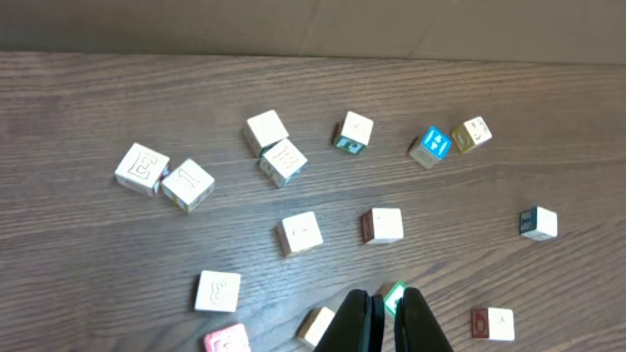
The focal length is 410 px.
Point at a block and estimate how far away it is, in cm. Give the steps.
Position in the image: (142, 168)
Opposite edges: (132, 190), (152, 150)
Size in the image = sqrt((152 - 132)**2 + (190 - 150)**2) = 45 px
Actual size ~ 3.6 cm
Distance from the camera = focal length * actual size / size in the image = 410 * 3.6 / 45 = 32.8 cm
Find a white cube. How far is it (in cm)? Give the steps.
Position in the image: (217, 291)
Opposite edges: (198, 290), (238, 294)
Size in the image = sqrt((238 - 198)**2 + (294 - 290)**2) = 40 px
Actual size ~ 3.0 cm
Distance from the camera = focal length * actual size / size in the image = 410 * 3.0 / 40 = 30.8 cm
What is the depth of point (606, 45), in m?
0.632
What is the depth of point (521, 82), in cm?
59.6
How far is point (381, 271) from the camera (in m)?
0.410
